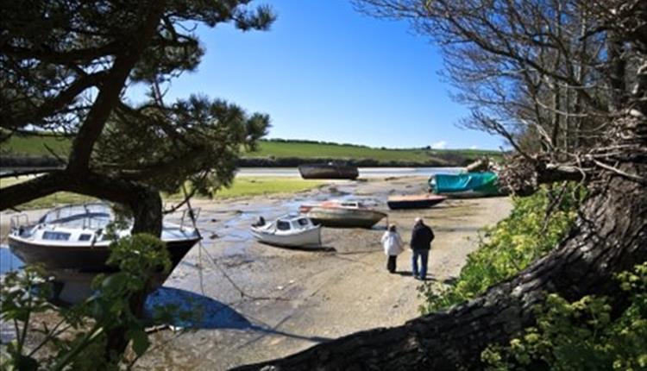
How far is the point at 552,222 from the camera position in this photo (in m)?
6.44

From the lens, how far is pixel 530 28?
8180mm

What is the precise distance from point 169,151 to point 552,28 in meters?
5.77

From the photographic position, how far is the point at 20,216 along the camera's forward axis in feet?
105

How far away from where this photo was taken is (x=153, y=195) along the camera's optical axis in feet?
18.4

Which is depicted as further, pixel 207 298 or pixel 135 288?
pixel 207 298

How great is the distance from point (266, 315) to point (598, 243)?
13112mm

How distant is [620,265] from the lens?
3.19m

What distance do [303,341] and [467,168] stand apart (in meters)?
9.42

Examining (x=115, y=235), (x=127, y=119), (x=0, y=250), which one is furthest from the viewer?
(x=0, y=250)

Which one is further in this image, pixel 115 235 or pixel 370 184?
pixel 370 184

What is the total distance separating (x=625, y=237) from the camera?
321 cm

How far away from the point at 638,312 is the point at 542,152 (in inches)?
50.1

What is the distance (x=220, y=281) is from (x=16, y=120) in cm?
1569

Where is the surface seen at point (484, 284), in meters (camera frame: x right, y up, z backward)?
(1.75, -1.07, -6.05)

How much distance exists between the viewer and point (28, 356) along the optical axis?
1.66 meters

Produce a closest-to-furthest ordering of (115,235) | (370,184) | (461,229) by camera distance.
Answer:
(115,235)
(461,229)
(370,184)

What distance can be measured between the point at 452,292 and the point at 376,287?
11.4 m

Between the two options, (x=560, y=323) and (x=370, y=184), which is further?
(x=370, y=184)

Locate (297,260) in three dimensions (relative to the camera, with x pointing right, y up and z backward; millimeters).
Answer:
(-1097, -3147, -23266)

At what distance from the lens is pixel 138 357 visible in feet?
5.50

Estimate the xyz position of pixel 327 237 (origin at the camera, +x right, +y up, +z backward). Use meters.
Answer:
(0.20, -2.74, -29.30)

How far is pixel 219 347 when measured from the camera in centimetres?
1303
